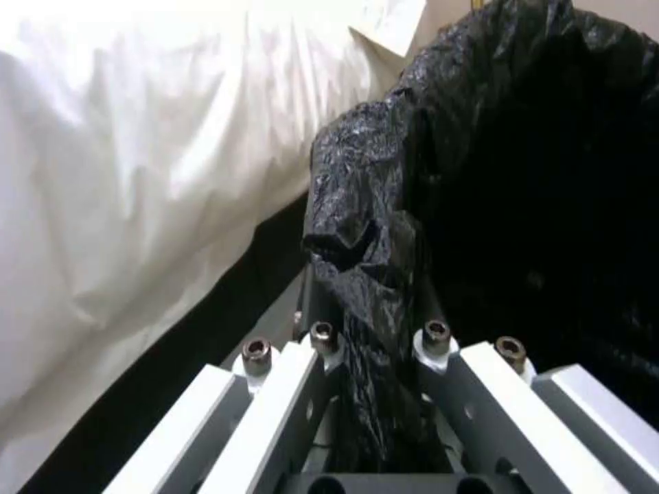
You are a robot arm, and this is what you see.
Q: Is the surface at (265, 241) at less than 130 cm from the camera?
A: Yep.
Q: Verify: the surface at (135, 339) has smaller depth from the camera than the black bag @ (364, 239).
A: Nope.
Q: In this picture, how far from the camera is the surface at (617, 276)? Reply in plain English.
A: Maybe 19.1 cm.
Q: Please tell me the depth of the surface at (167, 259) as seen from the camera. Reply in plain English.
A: Around 33.1 cm.
